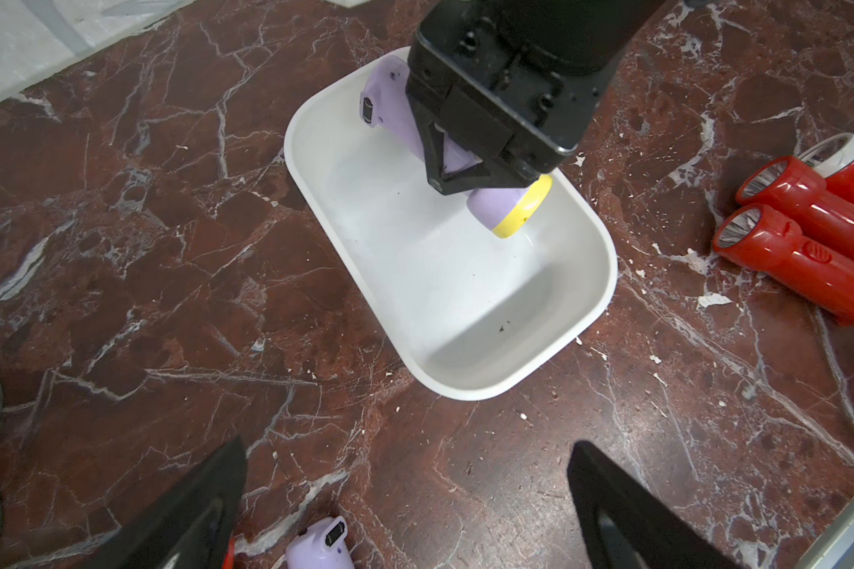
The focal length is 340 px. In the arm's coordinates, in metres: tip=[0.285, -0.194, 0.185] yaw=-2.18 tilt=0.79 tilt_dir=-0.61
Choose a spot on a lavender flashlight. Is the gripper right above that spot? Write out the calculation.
Lavender flashlight: pixel (504, 204)
Going straight down, the gripper lands at: (407, 413)
Gap right in the image ≈ 0.056 m
Gap up in the image ≈ 0.111 m
Image right, in the arm's axes = (cos(yaw), sin(yaw)) = (cos(-2.18), sin(-2.18)) = (-0.572, -0.820)
Image up, in the arm's axes = (-sin(yaw), cos(yaw)) = (0.820, -0.572)
Move = gap right × image right + gap up × image up = 0.056 × (-0.572, -0.820) + 0.111 × (0.820, -0.572) = (0.059, -0.109) m
Goal = tip + move = (0.285, -0.194) + (0.059, -0.109) = (0.344, -0.303) m
Distance to move = √(0.059² + (-0.109)²) = 0.124 m
Lined up (within 0.02 m)? 0.124 ≥ 0.02, so no
